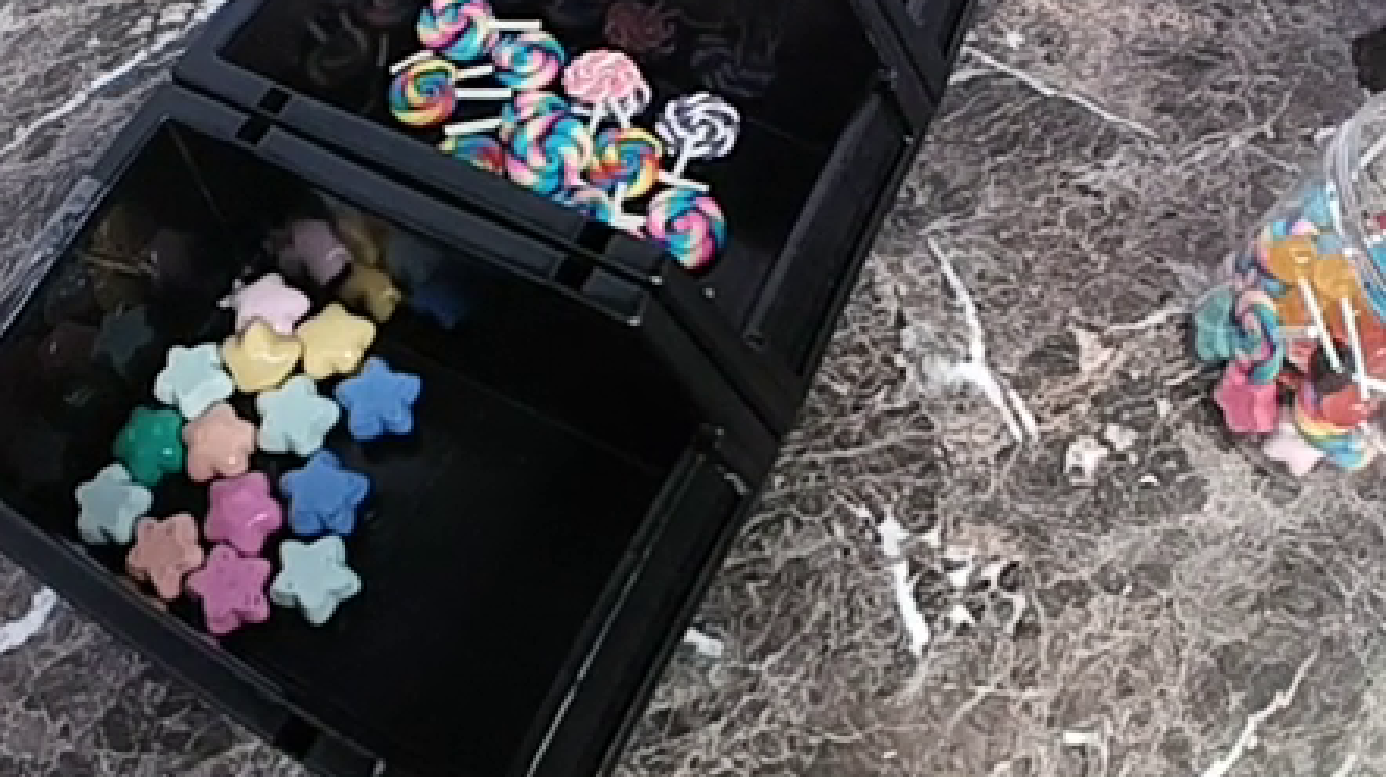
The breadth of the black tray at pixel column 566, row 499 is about twelve centimetres.
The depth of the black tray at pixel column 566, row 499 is twenty-nine centimetres.
